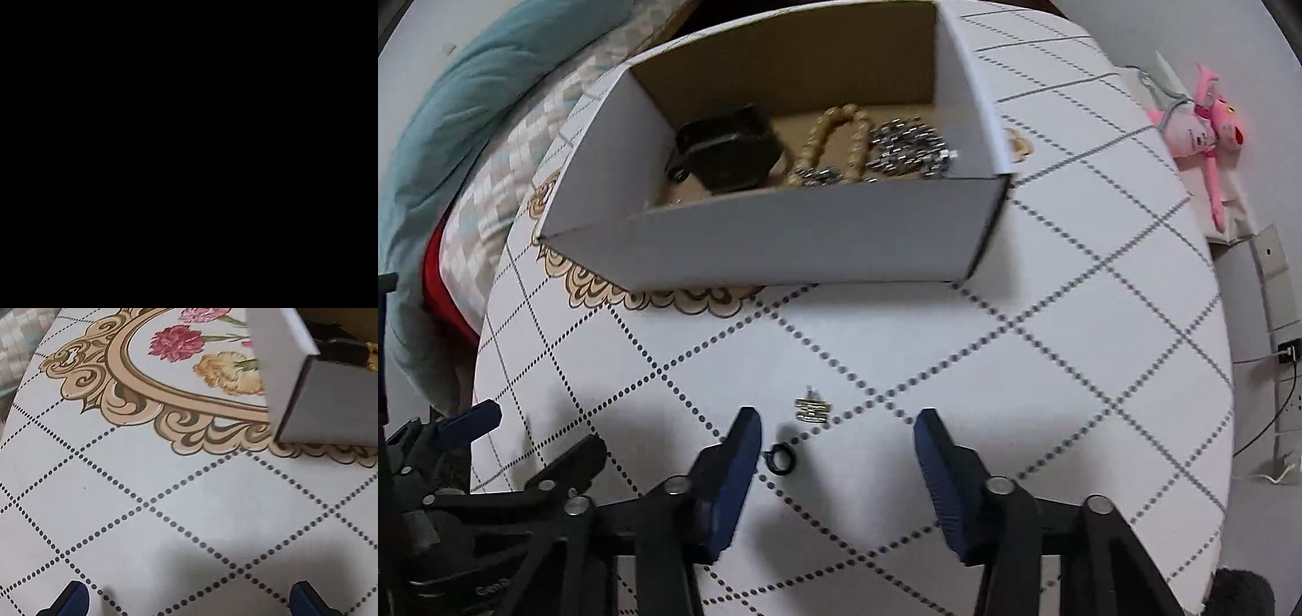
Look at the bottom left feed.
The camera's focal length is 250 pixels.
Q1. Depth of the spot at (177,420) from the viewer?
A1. Maybe 6.0 inches.

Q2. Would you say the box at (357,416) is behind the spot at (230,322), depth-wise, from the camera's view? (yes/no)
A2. No

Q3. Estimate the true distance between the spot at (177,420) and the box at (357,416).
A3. Somewhere around 4.1 inches.

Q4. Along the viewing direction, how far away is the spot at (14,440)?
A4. 6.6 inches from the camera.

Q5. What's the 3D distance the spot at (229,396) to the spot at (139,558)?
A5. Roughly 4.4 inches.

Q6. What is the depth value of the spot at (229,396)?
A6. That's 6.1 inches.

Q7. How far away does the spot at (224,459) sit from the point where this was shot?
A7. 5.4 inches or so.

